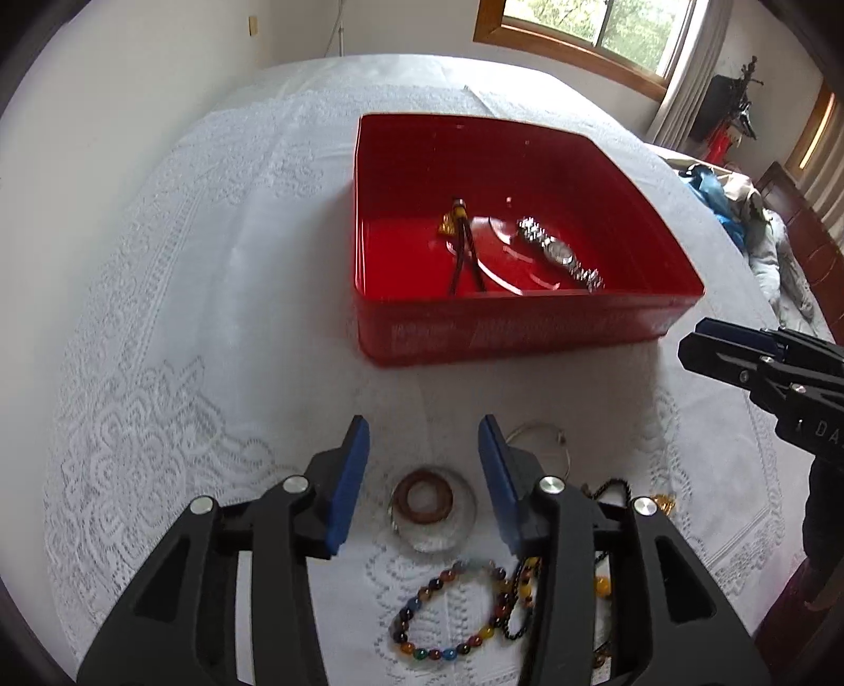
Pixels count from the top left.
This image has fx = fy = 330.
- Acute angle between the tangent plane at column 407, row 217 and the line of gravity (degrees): 89°
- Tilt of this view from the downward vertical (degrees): 29°
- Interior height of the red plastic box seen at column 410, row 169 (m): 0.065 m
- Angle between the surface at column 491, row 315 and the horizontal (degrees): 89°
